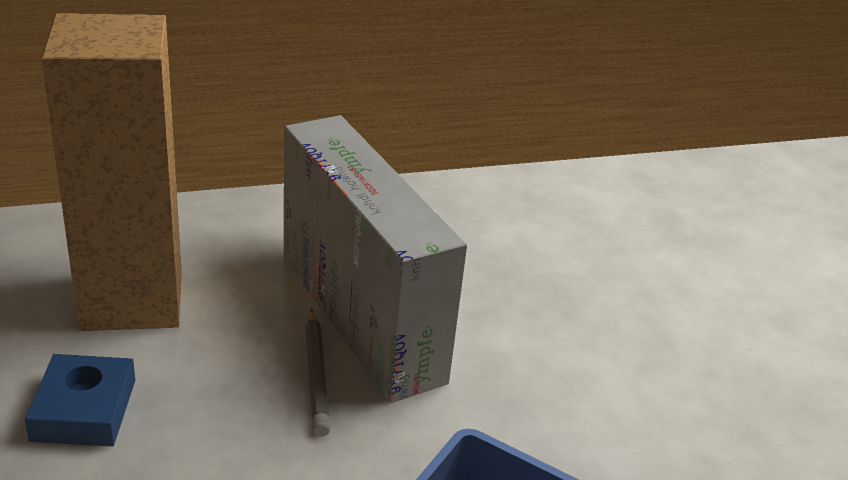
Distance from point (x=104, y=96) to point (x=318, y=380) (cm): 22.8
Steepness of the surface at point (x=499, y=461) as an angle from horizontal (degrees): 90
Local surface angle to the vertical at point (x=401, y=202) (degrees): 90
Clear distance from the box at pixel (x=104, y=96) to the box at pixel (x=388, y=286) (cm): 7.9
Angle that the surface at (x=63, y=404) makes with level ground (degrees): 0
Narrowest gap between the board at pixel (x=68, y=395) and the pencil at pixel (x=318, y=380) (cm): 11.5
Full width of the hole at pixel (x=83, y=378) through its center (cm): 2.3
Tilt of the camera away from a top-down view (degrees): 55
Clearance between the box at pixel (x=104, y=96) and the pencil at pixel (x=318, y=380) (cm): 8.9
